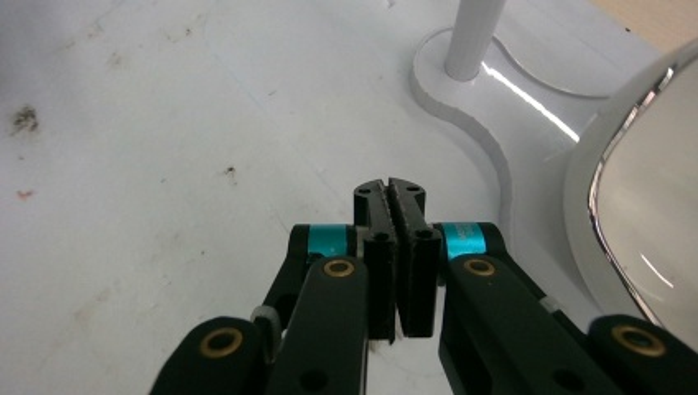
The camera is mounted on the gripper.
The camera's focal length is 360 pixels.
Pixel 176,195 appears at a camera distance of 217 mm.
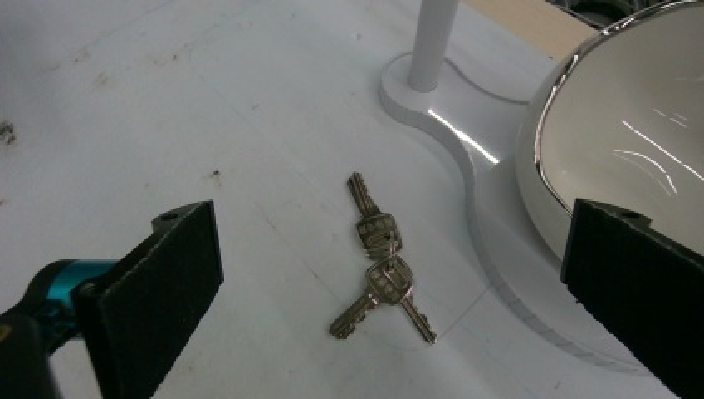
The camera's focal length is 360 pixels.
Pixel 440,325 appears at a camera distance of 192 mm.
